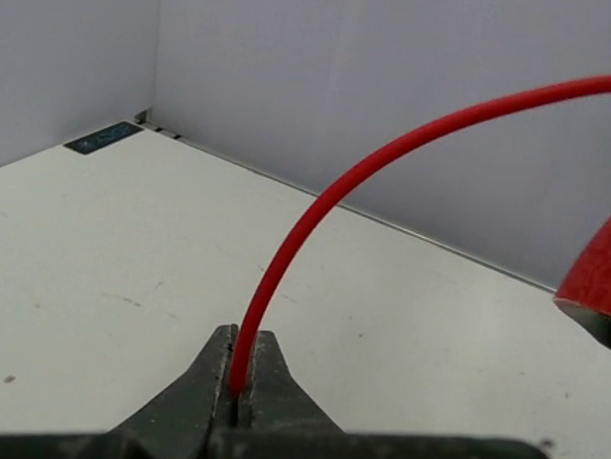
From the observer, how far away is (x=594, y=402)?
0.459m

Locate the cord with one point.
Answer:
(388, 154)

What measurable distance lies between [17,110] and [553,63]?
536 mm

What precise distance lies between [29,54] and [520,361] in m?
0.545

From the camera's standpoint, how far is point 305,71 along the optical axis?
2.210ft

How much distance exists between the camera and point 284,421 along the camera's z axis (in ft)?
0.271

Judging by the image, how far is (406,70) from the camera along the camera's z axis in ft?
2.067

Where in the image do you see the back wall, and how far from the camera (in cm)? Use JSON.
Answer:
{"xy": [435, 60], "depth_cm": 61.6}

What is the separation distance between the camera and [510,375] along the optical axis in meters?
0.462

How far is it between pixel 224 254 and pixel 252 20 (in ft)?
1.020

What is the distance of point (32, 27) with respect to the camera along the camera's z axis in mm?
544

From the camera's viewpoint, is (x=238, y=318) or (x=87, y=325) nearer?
(x=87, y=325)

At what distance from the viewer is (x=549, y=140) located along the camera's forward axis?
605 mm

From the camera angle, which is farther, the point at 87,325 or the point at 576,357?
the point at 576,357

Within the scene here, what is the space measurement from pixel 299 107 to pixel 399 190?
0.156 metres

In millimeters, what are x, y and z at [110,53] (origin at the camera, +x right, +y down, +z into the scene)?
(-230, -207, 662)

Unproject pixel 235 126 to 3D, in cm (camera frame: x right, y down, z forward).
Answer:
(-9.2, -13.3, 73.7)

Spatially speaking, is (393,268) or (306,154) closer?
(393,268)

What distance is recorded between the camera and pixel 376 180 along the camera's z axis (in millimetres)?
691
